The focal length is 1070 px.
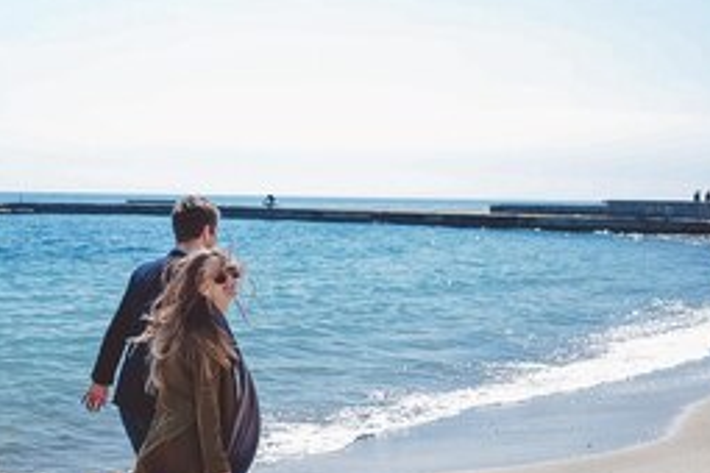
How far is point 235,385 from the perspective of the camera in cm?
479

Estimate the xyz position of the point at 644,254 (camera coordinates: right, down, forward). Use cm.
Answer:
(1152, 77, 4579)

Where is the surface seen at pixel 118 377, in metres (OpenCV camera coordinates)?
(-1.14, 0.68, 5.05)

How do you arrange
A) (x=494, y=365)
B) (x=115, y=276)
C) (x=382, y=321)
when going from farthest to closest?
(x=115, y=276) > (x=382, y=321) > (x=494, y=365)

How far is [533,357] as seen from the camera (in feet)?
51.0

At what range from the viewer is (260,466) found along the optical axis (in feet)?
27.5

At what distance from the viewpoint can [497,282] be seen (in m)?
29.3

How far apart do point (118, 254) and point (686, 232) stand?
115 ft

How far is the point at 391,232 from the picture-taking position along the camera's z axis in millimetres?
70222

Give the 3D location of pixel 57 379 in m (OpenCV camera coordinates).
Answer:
(-3.39, 1.64, 11.84)

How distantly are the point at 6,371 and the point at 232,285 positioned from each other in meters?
8.41

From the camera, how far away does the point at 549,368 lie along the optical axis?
14.5 meters

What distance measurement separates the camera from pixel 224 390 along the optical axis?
4754 millimetres

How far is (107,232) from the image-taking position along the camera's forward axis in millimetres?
71632

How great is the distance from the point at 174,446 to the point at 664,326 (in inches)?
644

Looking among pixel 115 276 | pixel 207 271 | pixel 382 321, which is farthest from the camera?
pixel 115 276

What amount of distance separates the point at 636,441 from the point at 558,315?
38.2 ft

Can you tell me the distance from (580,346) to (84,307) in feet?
30.7

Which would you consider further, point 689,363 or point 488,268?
point 488,268

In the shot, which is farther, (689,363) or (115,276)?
(115,276)

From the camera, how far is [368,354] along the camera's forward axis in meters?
14.9

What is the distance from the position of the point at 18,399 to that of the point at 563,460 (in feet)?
17.6
